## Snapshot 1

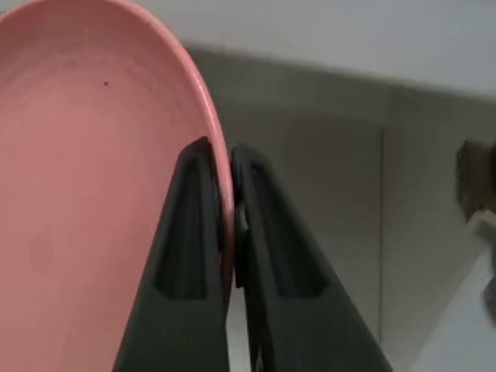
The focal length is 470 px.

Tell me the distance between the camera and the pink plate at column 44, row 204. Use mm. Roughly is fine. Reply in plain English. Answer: Measured from the camera, the pink plate at column 44, row 204 is 160 mm away.
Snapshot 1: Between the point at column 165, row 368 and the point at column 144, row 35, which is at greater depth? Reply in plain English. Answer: Depth comparison of the point at column 165, row 368 and the point at column 144, row 35: the farther is the point at column 144, row 35.
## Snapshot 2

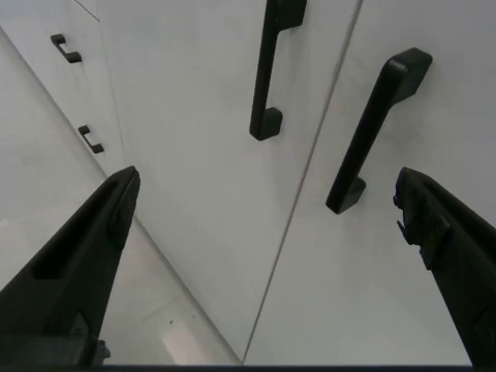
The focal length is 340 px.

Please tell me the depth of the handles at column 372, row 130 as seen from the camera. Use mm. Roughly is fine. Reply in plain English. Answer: Seen from the camera, the handles at column 372, row 130 lie at a depth of 154 mm.
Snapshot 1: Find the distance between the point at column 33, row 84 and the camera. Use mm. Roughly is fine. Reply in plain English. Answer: Looking through the camera, the point at column 33, row 84 is about 160 mm away.
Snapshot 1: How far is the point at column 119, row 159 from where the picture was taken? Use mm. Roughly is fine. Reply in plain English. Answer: The z-distance from the camera to the point at column 119, row 159 is 148 mm.
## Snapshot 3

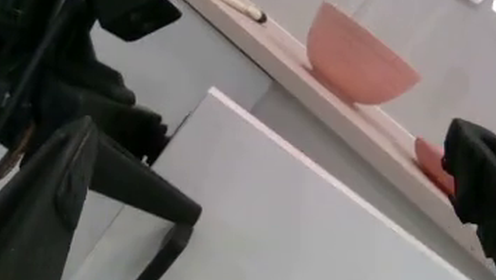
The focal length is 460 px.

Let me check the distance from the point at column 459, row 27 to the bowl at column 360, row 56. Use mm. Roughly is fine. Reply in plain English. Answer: Taking depth into account, the point at column 459, row 27 and the bowl at column 360, row 56 are 553 mm apart.
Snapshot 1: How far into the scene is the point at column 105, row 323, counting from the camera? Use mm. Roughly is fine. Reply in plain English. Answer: The distance between the lens and the point at column 105, row 323 is 141 mm.
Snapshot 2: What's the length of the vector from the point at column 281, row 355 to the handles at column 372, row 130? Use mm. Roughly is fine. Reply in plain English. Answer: Measured in 3D, the distance from the point at column 281, row 355 to the handles at column 372, row 130 is 358 mm.
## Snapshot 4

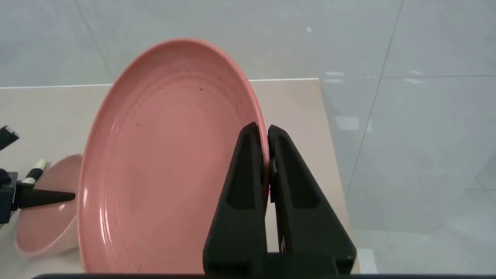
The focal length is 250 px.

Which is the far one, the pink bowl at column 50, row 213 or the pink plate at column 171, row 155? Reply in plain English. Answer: From the camera's viewpoint, the farther of the pink bowl at column 50, row 213 and the pink plate at column 171, row 155 is the pink bowl.
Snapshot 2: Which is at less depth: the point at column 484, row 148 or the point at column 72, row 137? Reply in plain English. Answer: Depth-wise, of the point at column 484, row 148 and the point at column 72, row 137, the nearer is the point at column 484, row 148.
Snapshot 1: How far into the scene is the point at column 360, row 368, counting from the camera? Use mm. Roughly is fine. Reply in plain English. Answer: The z-distance from the camera to the point at column 360, row 368 is 69 mm.
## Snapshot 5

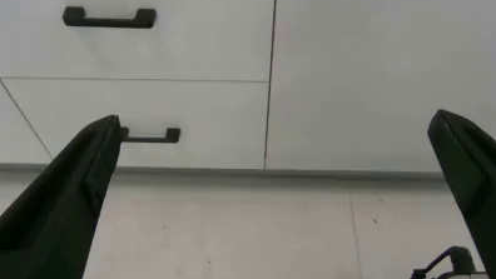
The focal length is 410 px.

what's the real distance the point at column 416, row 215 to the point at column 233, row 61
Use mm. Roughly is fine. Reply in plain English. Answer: In the real scene, the point at column 416, row 215 and the point at column 233, row 61 are separated by 484 mm, point to point.
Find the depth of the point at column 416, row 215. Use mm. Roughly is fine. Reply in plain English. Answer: The distance between the lens and the point at column 416, row 215 is 770 mm.
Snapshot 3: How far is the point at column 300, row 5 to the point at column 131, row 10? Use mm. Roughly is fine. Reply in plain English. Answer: The point at column 300, row 5 and the point at column 131, row 10 are 905 mm apart.
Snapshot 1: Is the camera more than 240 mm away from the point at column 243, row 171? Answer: no
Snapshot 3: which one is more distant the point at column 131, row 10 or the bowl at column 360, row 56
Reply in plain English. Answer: Comparing how far the point at column 131, row 10 and the bowl at column 360, row 56 are from the camera, the farther is the bowl at column 360, row 56.
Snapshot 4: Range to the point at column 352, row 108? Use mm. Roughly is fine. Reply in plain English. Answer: The distance between the lens and the point at column 352, row 108 is 756 mm.
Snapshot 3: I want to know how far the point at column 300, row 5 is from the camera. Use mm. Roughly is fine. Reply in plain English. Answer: The depth at the point at column 300, row 5 is 1088 mm.
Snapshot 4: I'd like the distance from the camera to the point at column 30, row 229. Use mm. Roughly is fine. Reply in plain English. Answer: Measured from the camera, the point at column 30, row 229 is 369 mm away.
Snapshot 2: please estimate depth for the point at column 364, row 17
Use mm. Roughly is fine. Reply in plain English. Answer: The z-distance from the camera to the point at column 364, row 17 is 162 mm.
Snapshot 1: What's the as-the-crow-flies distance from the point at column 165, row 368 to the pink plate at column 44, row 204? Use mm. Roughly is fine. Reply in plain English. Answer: Taking depth into account, the point at column 165, row 368 and the pink plate at column 44, row 204 are 114 mm apart.
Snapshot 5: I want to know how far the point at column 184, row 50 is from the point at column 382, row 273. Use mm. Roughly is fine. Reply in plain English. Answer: The straight-line distance between the point at column 184, row 50 and the point at column 382, row 273 is 505 mm.
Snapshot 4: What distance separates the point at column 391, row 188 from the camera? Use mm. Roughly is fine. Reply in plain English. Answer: From where the picture was taken, the point at column 391, row 188 is about 987 mm away.
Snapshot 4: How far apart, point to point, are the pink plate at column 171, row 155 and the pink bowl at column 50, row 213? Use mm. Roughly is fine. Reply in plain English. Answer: The distance of the pink plate at column 171, row 155 from the pink bowl at column 50, row 213 is about 349 mm.
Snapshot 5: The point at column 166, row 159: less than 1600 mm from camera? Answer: yes
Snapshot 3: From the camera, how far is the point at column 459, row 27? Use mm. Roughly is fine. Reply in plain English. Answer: The distance from the camera to the point at column 459, row 27 is 926 mm.
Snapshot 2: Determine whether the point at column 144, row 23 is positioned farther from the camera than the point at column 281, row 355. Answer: no
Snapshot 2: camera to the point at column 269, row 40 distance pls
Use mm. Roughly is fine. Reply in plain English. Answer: From the lens, the point at column 269, row 40 is about 194 mm away.
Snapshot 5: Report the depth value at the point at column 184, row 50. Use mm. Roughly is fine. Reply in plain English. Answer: The picture puts the point at column 184, row 50 at a depth of 512 mm.
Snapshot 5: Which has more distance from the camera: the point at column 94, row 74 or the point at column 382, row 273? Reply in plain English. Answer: Of the point at column 382, row 273 and the point at column 94, row 74, the camera is farther from the point at column 382, row 273.
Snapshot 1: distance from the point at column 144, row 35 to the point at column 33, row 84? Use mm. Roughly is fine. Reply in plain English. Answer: Measured in 3D, the distance from the point at column 144, row 35 to the point at column 33, row 84 is 56 mm.
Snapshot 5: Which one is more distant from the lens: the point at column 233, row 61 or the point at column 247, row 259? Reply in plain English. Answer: As for the point at column 233, row 61 and the point at column 247, row 259, the farther away is the point at column 247, row 259.
